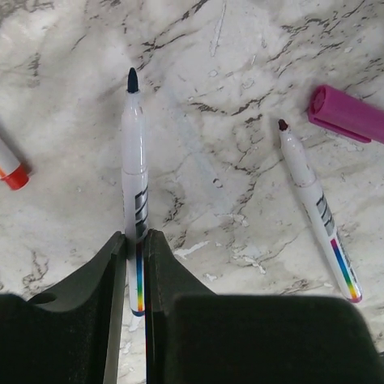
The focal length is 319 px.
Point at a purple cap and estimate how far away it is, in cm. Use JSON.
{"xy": [355, 117], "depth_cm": 11.8}
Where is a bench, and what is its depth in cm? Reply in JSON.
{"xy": [52, 65], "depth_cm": 11.2}
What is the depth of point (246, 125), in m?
0.128
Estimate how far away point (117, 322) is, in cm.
10.7
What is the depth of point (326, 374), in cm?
3.0
